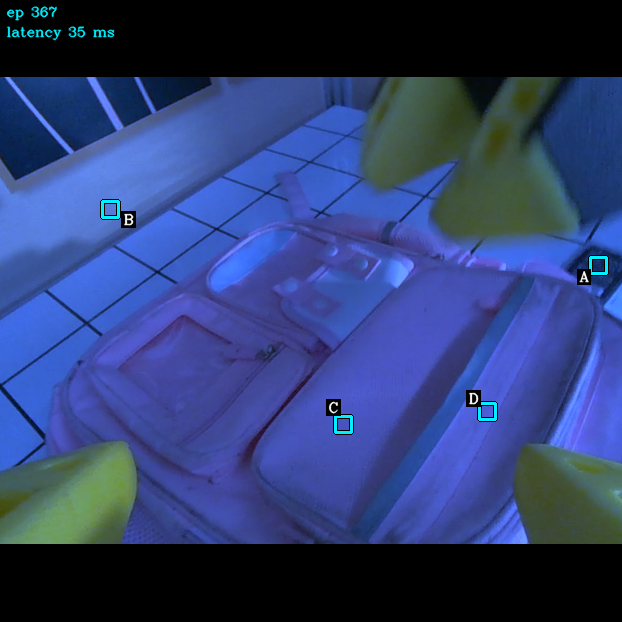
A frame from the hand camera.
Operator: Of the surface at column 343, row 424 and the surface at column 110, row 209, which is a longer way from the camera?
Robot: surface at column 110, row 209
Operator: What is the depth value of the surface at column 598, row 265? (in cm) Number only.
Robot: 44.9
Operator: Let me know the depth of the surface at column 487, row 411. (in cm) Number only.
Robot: 23.6
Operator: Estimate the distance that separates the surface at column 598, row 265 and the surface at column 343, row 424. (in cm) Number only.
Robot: 36.0
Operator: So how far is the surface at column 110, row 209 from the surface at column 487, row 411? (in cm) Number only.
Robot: 54.8
